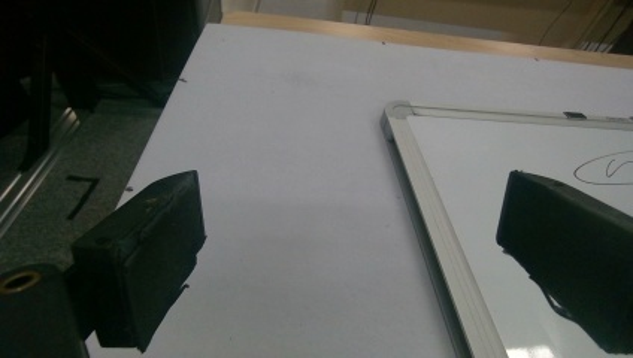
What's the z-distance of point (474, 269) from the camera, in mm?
~174 mm.
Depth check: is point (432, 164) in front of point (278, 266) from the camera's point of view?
No.
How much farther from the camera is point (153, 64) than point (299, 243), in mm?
~1103 mm.
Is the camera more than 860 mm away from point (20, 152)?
Yes.
